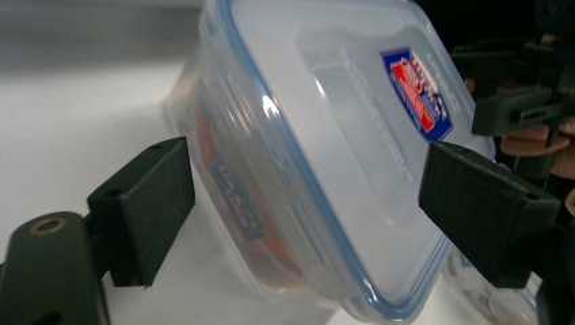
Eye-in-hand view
Prompt: Looking at this photo, what's the depth of the spot at pixel (528, 199), in mm?
Response: 66 millimetres

Prompt: Checking: how far is the spot at pixel (178, 259) from my camera right now, in mm?
Response: 117 millimetres

Prompt: Give the depth of the spot at pixel (71, 52) relative to the camera. (in mm)
Response: 119 millimetres

